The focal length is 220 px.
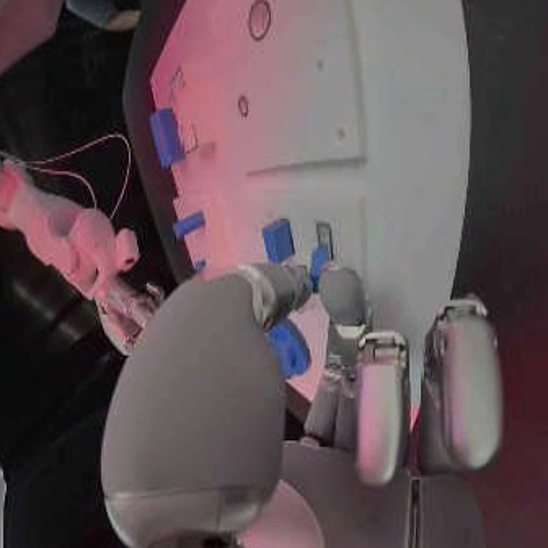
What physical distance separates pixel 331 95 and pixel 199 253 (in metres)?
0.28

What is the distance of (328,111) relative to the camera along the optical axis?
103mm

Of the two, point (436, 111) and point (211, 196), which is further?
point (211, 196)

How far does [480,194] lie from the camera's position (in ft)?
0.22

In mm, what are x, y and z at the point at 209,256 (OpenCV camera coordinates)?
(-91, -21, 308)

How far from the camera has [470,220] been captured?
7.4 centimetres

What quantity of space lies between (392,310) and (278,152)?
4.34 inches

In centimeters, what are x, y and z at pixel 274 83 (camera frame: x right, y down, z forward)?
(-0.1, -9.5, 12.1)

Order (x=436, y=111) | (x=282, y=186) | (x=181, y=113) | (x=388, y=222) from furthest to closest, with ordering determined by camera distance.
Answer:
1. (x=181, y=113)
2. (x=282, y=186)
3. (x=388, y=222)
4. (x=436, y=111)

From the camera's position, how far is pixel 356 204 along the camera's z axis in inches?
4.49

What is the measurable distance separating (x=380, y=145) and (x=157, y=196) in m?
0.50

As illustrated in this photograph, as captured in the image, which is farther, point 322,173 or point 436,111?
point 322,173

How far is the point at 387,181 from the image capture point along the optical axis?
0.10m

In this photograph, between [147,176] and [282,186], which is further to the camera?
[147,176]

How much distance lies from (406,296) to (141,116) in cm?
51.3

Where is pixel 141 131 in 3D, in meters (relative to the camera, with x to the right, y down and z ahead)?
(-0.287, -0.254, 0.402)

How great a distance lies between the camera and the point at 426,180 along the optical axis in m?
0.09

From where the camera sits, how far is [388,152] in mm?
94

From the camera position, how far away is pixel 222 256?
275 mm

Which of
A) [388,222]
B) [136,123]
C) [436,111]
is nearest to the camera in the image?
[436,111]

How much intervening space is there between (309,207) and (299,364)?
0.14m

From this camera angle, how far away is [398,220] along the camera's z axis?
103 millimetres
